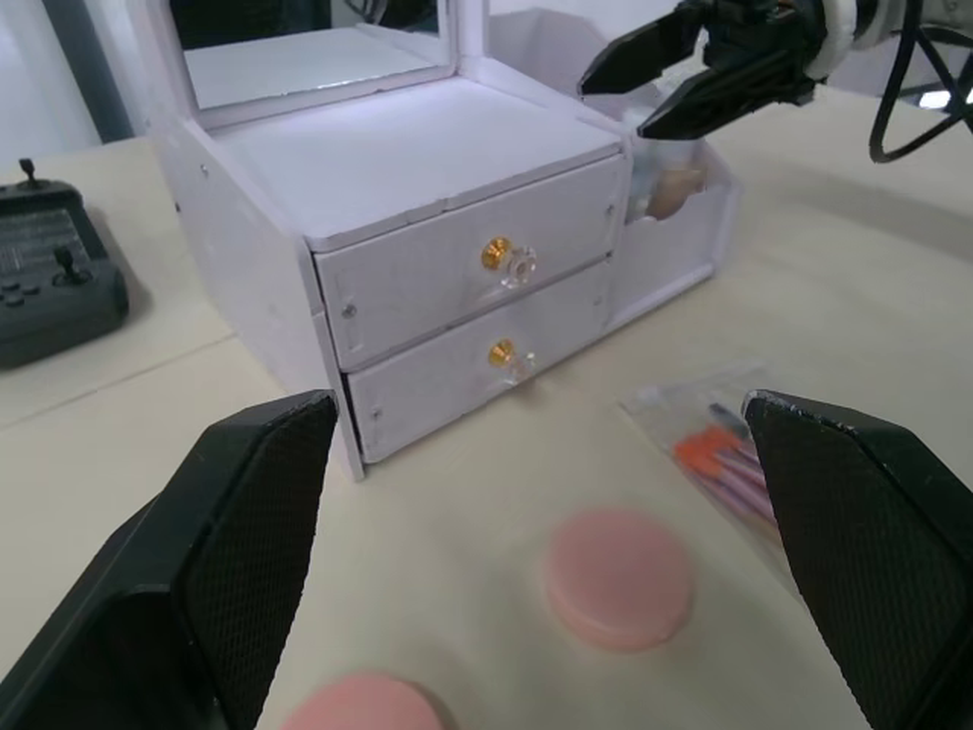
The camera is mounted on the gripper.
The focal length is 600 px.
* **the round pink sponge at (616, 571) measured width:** 5 cm
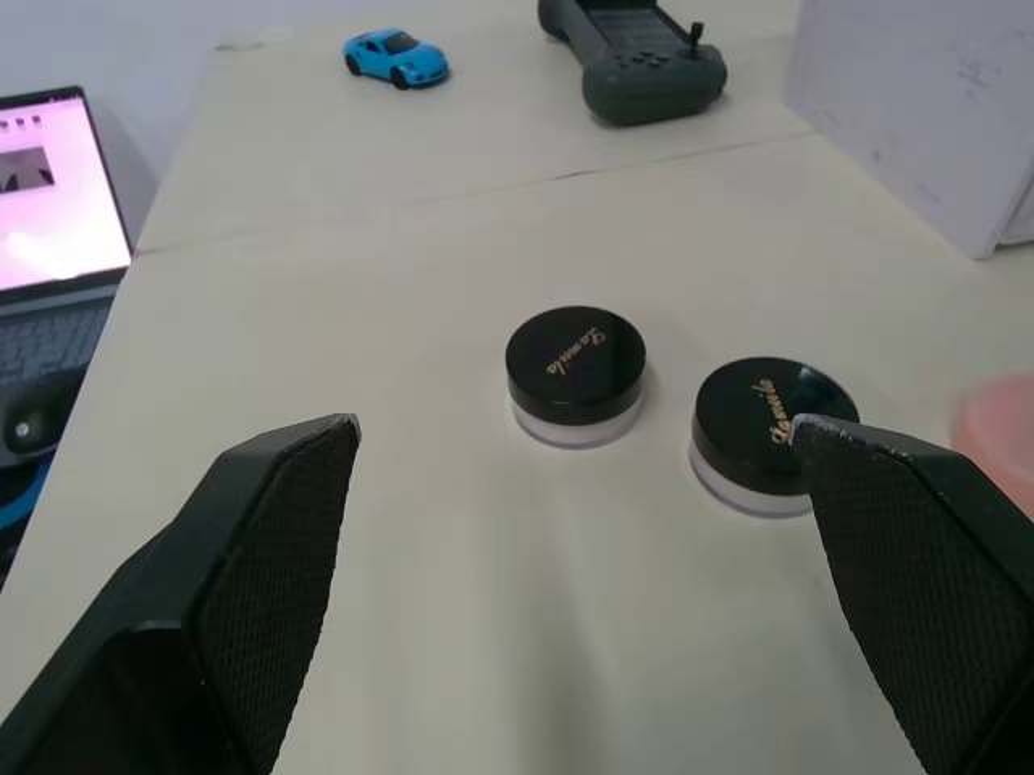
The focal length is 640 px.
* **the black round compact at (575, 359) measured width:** 5 cm
